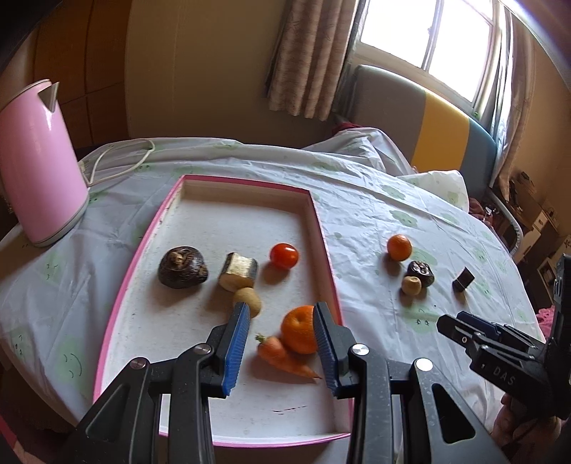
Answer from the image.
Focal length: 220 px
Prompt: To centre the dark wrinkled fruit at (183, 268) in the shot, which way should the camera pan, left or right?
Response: Left

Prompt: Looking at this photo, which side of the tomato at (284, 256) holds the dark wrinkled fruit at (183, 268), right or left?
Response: Left

